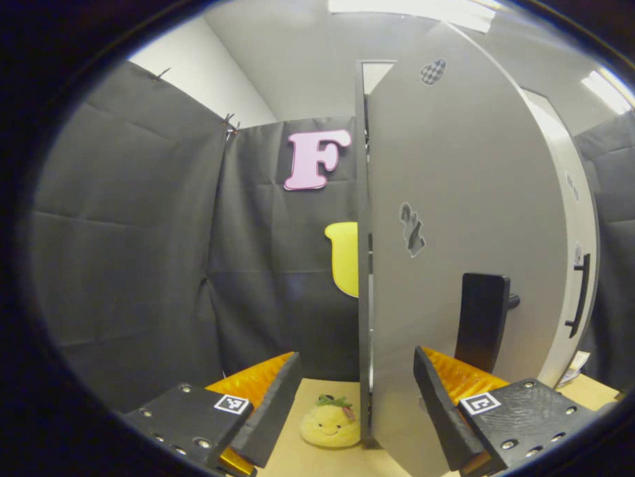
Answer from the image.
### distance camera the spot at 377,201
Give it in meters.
Close to 0.29 m.

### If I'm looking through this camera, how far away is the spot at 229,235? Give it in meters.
About 0.90 m.

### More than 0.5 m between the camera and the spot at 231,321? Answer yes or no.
Yes.

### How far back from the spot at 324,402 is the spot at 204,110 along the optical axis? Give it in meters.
Approximately 0.33 m.

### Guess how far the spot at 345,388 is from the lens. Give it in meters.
0.73 m from the camera.

